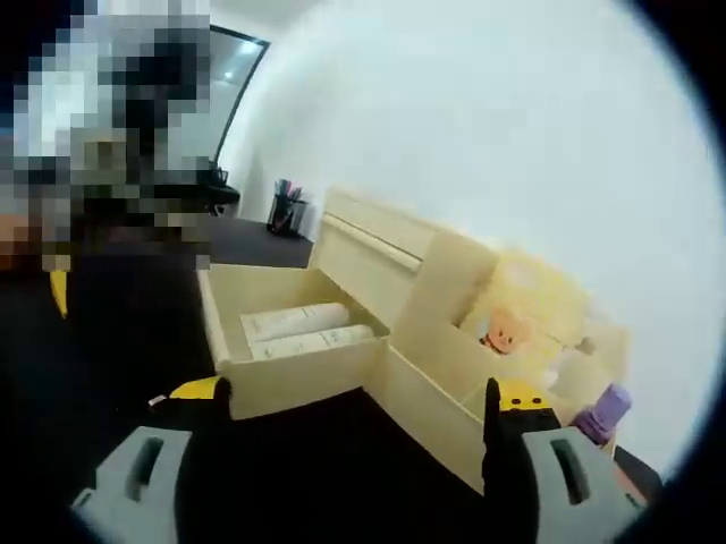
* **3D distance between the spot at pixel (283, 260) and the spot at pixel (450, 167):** 34 cm
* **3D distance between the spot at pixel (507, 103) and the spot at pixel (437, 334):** 38 cm
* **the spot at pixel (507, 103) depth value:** 27 cm
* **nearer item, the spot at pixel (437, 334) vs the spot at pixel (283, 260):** the spot at pixel (437, 334)
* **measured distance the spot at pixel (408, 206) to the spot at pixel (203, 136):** 236 cm
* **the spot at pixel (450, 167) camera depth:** 35 cm
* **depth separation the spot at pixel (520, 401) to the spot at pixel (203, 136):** 161 cm
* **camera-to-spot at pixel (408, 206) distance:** 41 cm
